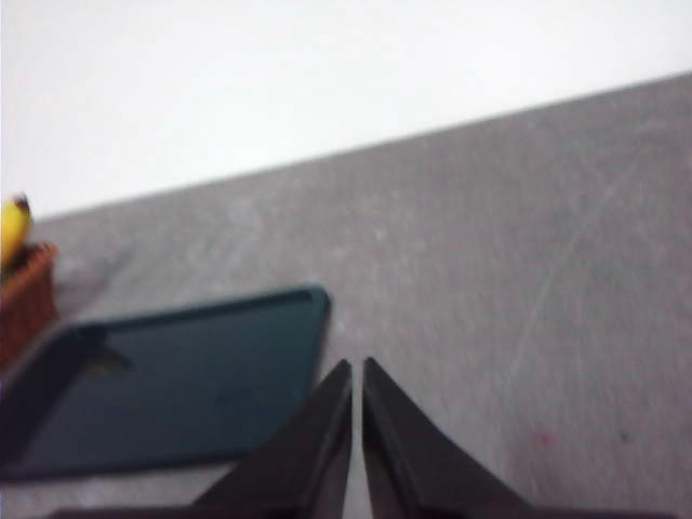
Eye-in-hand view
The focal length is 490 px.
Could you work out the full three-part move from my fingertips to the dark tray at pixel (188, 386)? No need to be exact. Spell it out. left by one hundred nineteen millimetres; down by one hundred thirty-nine millimetres; forward by one hundred eighty-seven millimetres
